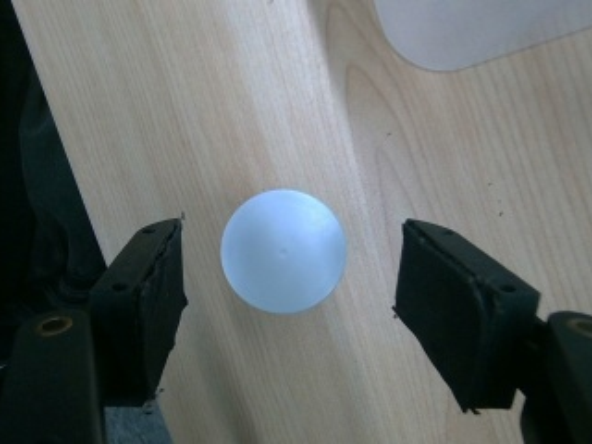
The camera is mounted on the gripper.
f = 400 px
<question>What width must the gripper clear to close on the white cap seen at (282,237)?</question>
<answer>Somewhere near 40 millimeters.</answer>
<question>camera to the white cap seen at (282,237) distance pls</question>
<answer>Close to 129 millimeters.</answer>
